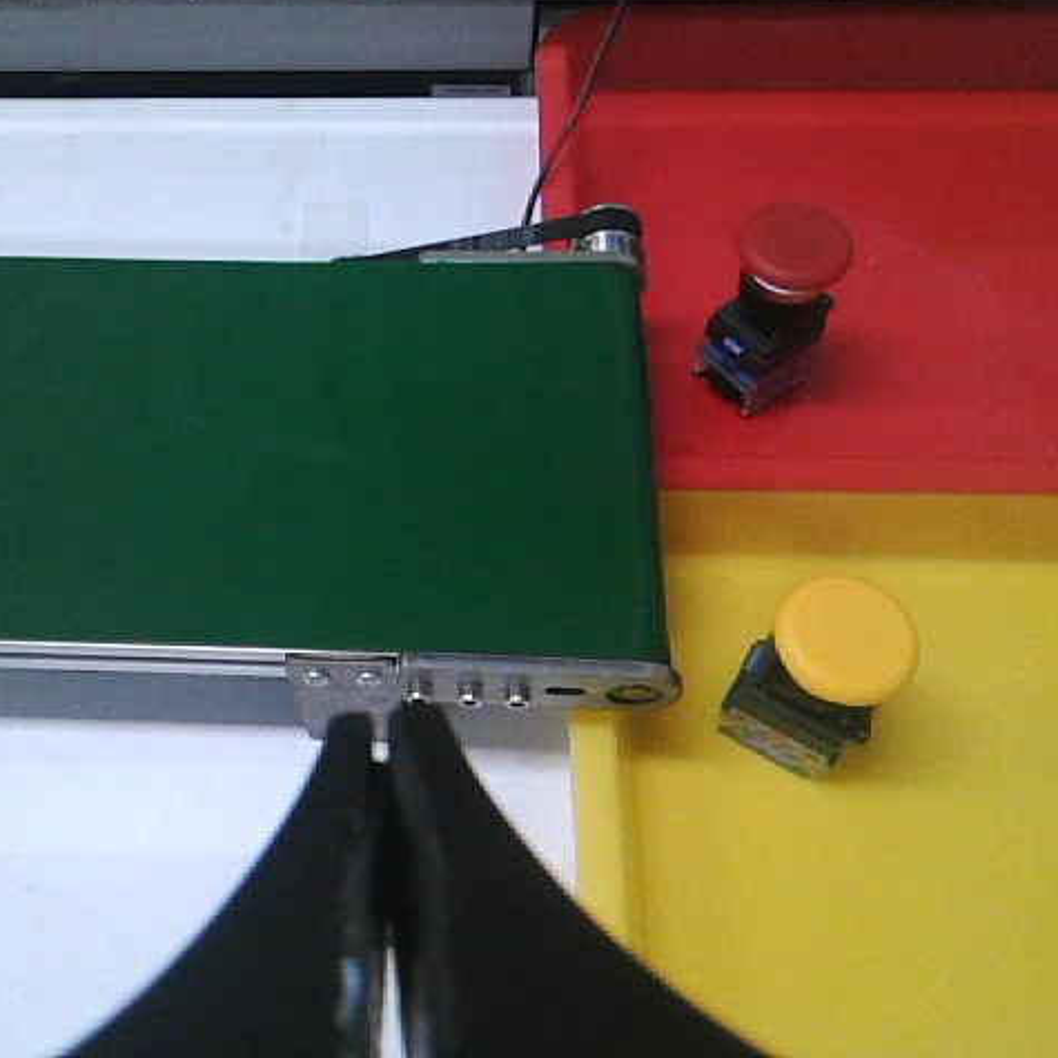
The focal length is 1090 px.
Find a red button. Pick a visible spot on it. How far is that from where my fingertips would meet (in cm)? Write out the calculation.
Where the fingertips would meet: at (403, 798), depth ≈ 11.7 cm
Red button: at (796, 246), depth ≈ 37.1 cm
Ahead = object depth - fingertip depth = 37.1 - 11.7 = 25.4 cm
Right of the fingertips ≈ 13.9 cm
Down from the fingertips ≈ -11.7 cm
Distance = √(ahead² + right² + down²) = √(25.4² + 13.9² + (-11.7)²) = 31.2 cm
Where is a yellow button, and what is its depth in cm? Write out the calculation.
Position in the image: (845, 640)
Edge pixels: (776, 641), (916, 641)
Apparent span = 916 - 776 = 140 px
Actual span ≈ 3.7 cm
Distance from the camera = focal length × actual span / apparent span = 1090 × 3.7 / 140 = 28.8 cm
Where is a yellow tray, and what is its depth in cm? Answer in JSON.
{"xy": [896, 903], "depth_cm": 33.8}
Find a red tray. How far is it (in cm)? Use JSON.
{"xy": [934, 123], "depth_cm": 50.4}
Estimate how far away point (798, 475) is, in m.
0.381
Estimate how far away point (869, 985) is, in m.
0.328
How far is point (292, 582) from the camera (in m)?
0.329
